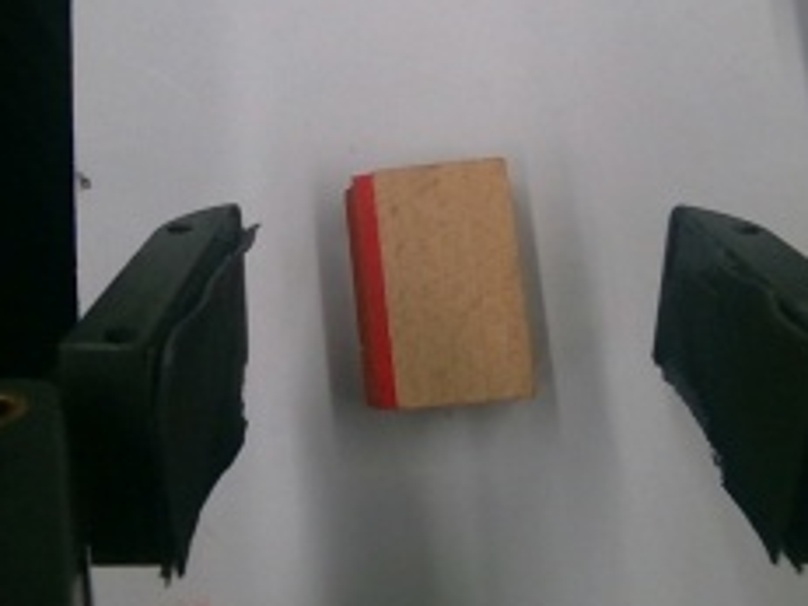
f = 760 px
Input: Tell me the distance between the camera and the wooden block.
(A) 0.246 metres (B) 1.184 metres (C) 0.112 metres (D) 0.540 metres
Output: C
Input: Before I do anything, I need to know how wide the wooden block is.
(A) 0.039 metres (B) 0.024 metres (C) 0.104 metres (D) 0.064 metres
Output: B
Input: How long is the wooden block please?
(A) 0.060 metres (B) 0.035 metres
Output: B
